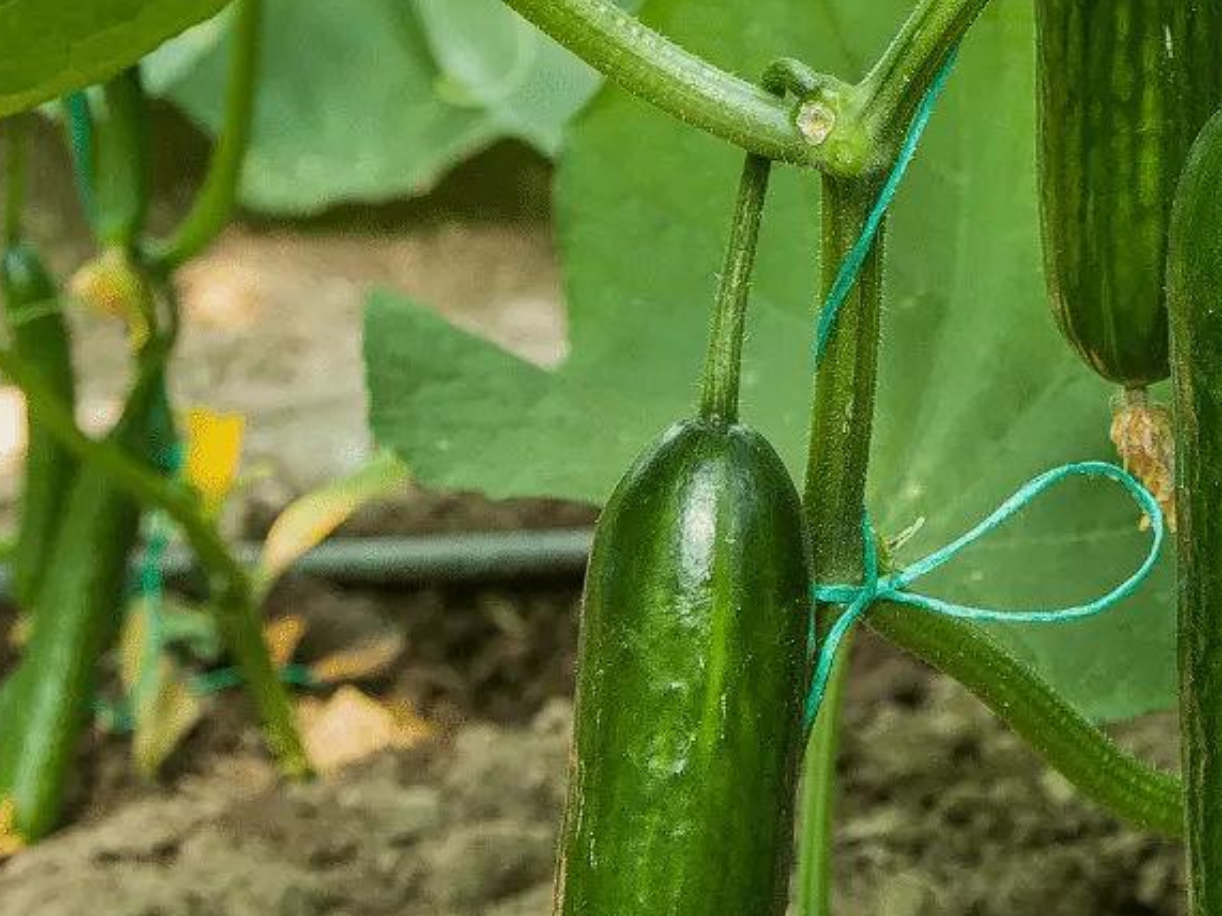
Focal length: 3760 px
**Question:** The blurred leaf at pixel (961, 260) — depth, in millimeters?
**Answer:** 760 mm from the camera.

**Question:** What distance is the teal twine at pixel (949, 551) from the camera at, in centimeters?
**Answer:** 59 cm or so.

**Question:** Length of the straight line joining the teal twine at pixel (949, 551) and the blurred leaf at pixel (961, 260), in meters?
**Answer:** My estimate is 0.18 m.

